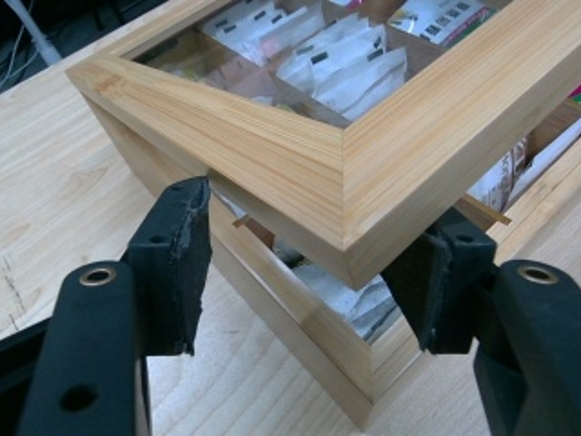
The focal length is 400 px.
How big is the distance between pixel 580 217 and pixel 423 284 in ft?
0.614

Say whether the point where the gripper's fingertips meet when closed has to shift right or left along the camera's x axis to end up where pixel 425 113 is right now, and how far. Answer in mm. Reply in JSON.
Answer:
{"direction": "right", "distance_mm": 29}

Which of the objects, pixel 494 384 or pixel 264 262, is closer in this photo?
pixel 494 384

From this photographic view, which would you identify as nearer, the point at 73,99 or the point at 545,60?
the point at 545,60

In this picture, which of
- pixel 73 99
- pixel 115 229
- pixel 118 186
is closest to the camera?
pixel 115 229

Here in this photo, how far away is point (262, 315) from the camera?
194mm

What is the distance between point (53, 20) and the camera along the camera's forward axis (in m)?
1.790

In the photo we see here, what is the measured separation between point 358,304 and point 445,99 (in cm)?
8.4

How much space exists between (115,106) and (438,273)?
163mm

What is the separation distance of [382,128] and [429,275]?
0.120ft

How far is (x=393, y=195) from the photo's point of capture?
8.2 centimetres

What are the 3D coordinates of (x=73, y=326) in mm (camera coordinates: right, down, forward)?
(-34, 17, 59)

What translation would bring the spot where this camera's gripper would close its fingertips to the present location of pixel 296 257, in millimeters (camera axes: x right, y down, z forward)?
(-1, 15, 62)

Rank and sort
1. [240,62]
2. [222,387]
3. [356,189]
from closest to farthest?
[356,189] < [222,387] < [240,62]

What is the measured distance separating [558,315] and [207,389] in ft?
0.555

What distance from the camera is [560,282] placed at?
0.232 ft

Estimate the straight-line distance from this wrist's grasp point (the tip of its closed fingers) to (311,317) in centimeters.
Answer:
3.7

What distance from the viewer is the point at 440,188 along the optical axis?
0.283ft

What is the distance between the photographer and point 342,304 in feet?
0.495

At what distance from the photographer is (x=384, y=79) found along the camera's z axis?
0.668 ft

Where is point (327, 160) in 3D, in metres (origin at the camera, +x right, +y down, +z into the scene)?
(0.009, -0.014, 0.095)

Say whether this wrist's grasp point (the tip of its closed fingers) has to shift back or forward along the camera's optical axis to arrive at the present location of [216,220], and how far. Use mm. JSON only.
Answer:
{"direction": "forward", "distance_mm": 46}

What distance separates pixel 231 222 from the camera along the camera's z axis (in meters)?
0.157

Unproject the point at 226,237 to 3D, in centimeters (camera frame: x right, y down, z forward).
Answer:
(-2.5, 0.7, 15.3)

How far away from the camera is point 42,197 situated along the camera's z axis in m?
0.282

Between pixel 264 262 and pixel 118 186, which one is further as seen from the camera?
pixel 118 186

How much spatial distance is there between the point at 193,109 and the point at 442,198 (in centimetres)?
10.0
